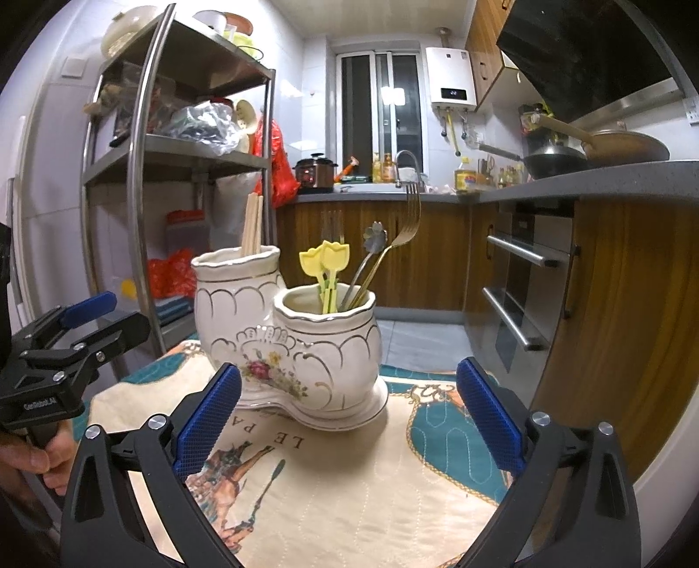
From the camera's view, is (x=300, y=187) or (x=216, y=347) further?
(x=300, y=187)

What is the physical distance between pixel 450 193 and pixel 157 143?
1394 millimetres

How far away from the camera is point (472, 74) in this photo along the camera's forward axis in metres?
1.39

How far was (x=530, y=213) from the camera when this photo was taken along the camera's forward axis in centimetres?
61.7

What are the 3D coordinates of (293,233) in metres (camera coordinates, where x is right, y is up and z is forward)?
(-0.360, 0.355, 1.674)

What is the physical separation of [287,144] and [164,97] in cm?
132.2

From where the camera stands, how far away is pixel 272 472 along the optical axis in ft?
0.56

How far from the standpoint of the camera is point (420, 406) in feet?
0.80

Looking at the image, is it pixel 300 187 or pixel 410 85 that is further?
pixel 410 85

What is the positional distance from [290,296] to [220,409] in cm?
15.1

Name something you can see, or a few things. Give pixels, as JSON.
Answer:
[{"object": "fork", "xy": [395, 244]}]

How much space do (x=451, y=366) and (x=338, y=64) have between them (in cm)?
259.7

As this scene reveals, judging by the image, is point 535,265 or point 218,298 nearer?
point 218,298

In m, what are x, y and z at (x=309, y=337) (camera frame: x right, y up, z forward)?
(-0.028, -0.033, 0.184)

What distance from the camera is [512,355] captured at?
70.9cm

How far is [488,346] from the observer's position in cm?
98.8

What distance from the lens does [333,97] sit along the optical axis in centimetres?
190.0

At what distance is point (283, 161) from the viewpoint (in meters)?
1.39
